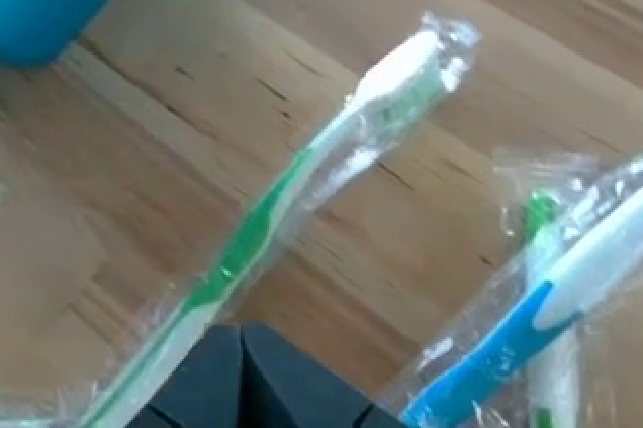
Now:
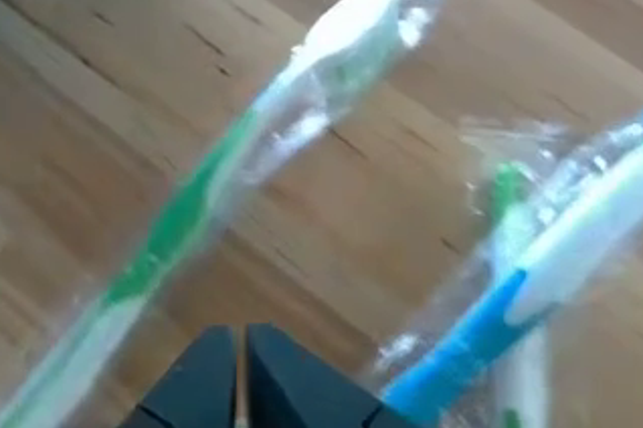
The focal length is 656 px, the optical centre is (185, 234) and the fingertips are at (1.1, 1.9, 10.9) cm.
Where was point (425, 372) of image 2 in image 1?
[461, 371]
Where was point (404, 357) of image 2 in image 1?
[442, 358]
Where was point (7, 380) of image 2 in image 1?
[103, 372]
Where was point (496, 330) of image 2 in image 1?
[526, 334]
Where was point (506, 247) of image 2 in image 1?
[536, 262]
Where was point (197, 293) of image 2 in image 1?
[263, 301]
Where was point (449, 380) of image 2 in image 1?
[484, 378]
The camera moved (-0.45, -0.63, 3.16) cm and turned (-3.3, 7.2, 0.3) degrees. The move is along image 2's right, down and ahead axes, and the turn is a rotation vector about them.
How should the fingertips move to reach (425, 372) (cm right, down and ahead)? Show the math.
In image 1: (461, 371)
Lens distortion: small
Corrected for the turn = (461, 371) rotated by (3.3, -7.2, -0.3) degrees = (367, 326)
Shift in x = 367 - 425 = -58 px
Pixels from centre = 367 - 185 = 182 px
Depth = (focal length · move right - pixels from centre · move ahead) / shift = (656 · (-0.45) - 182 · 3.16) / (-58) = (-295.2 - 575.12) / (-58) = -870.32 / (-58) = 15.0 cm
Right of the camera = (x - centre x) · depth / focal length = (425 - 185) · 15.0 / 656 = 5.5 cm
Down from the camera = (y - centre y) · depth / focal length = (372 - 234) · 15.0 / 656 = 3.2 cm
From the fingertips = (right, down, depth) - fingertips = (5.5, 3.2, 15.0) - (1.1, 1.9, 10.9) = (4.4, 1.3, 4.1) cm
Would the fingertips close on that exact spot? no
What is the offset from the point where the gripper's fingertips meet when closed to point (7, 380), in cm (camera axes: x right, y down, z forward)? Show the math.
In image 1: (103, 372)
Lens distortion: small
Corrected for the turn = (103, 372) rotated by (3.3, -7.2, -0.3) degrees = (19, 336)
Shift in y = 336 - 380 = -44 px
Pixels from centre = 336 - 234 = 102 px
Depth = (focal length · move down - pixels from centre · move ahead) / shift = (656 · (-0.63) - 102 · 3.16) / (-44) = (-413.28 - 322.32) / (-44) = -735.6 / (-44) = 16.7 cm
Right of the camera = (x - centre x) · depth / focal length = (7 - 185) · 16.7 / 656 = -4.5 cm
Down from the camera = (y - centre y) · depth / focal length = (380 - 234) · 16.7 / 656 = 3.7 cm
From the fingertips = (right, down, depth) - fingertips = (-4.5, 3.7, 16.7) - (1.1, 1.9, 10.9) = (-5.6, 1.8, 5.8) cm
Would the fingertips close on that exact spot? no
